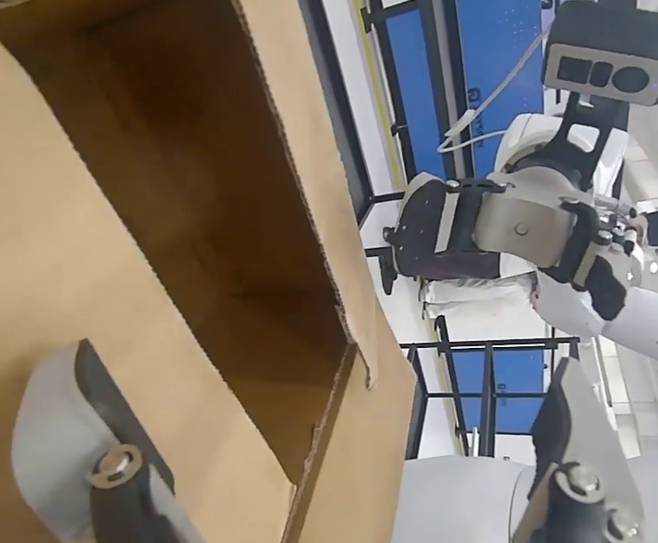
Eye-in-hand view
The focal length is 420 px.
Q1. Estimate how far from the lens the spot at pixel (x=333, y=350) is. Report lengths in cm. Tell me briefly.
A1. The camera is separated from the spot at pixel (x=333, y=350) by 30.0 cm.

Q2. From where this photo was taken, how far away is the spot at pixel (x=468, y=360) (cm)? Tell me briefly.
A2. The estimated depth of the spot at pixel (x=468, y=360) from the camera is 365.2 cm.

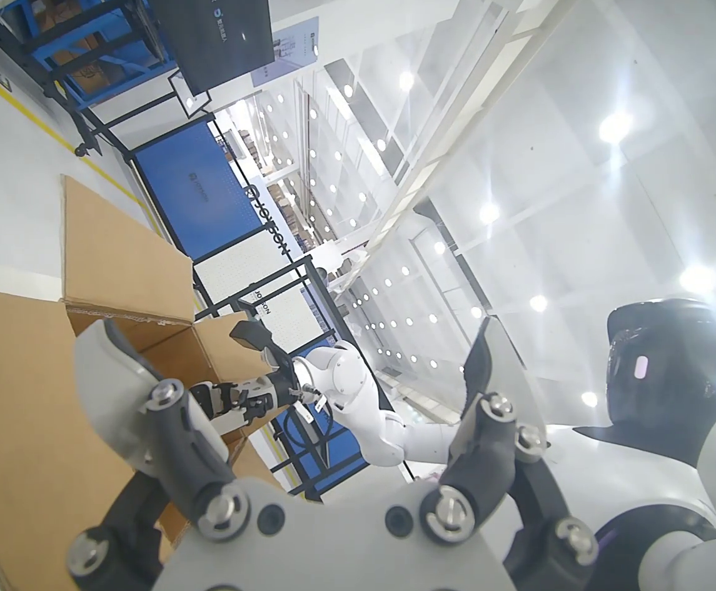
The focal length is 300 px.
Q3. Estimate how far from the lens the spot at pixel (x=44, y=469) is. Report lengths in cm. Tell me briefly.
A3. The camera is separated from the spot at pixel (x=44, y=469) by 14.0 cm.

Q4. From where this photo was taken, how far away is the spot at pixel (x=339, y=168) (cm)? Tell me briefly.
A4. The estimated depth of the spot at pixel (x=339, y=168) from the camera is 612.0 cm.

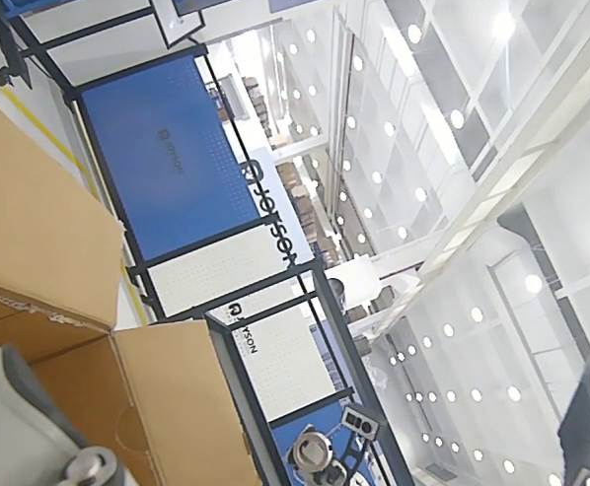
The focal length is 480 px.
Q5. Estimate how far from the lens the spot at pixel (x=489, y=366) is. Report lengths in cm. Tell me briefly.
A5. The camera is separated from the spot at pixel (x=489, y=366) by 622.3 cm.

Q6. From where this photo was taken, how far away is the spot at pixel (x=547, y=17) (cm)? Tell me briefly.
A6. The estimated depth of the spot at pixel (x=547, y=17) from the camera is 456.6 cm.

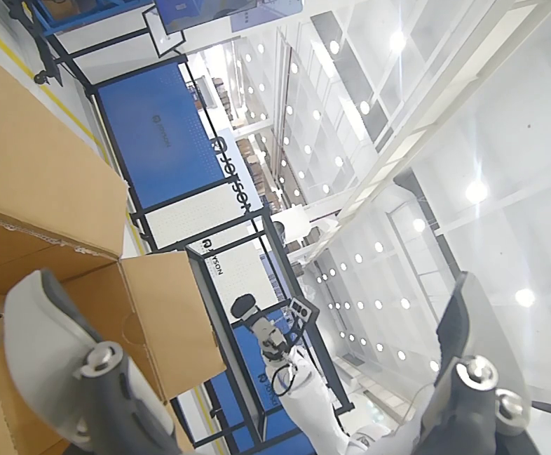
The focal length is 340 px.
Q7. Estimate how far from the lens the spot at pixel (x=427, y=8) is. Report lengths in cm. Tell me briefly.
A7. The camera is separated from the spot at pixel (x=427, y=8) by 447.3 cm.

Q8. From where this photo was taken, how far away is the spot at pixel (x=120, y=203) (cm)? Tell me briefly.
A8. The estimated depth of the spot at pixel (x=120, y=203) from the camera is 50.4 cm.

